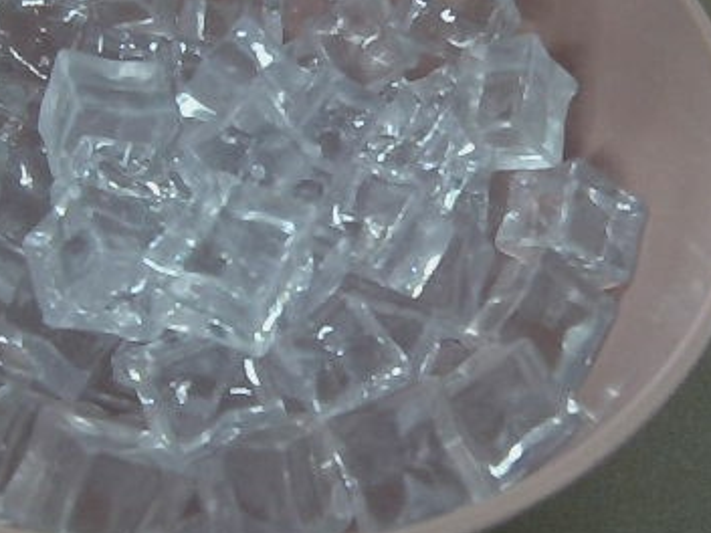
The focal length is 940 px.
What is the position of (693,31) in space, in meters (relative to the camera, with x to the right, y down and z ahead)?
(0.076, -0.053, 0.207)

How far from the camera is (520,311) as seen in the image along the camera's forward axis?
19.9 cm

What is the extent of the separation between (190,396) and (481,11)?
126 millimetres

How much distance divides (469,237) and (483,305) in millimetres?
17

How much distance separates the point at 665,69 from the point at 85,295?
13.8cm

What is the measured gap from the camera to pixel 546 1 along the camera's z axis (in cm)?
24.2

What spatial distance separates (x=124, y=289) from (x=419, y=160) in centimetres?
7.2

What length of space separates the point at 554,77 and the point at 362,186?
0.056 metres

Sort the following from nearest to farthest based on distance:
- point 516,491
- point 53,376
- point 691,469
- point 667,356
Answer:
point 516,491
point 667,356
point 53,376
point 691,469

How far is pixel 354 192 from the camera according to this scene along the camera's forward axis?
0.689 feet

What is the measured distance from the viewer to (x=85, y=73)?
0.209 metres

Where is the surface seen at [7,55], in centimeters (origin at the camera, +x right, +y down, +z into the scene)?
(-8.1, -4.9, 21.8)

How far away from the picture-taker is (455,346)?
0.652ft

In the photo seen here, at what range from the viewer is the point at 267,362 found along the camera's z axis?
0.187m

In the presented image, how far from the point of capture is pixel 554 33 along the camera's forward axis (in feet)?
0.790

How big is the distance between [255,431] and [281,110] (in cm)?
7.8

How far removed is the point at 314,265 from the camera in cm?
19.7

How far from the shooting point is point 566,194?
208 millimetres

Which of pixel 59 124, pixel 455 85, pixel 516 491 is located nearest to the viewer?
pixel 516 491

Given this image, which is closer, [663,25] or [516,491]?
[516,491]

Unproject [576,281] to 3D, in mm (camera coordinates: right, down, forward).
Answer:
(48, 3, 202)

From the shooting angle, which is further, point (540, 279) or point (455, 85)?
point (455, 85)

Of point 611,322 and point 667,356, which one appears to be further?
point 611,322
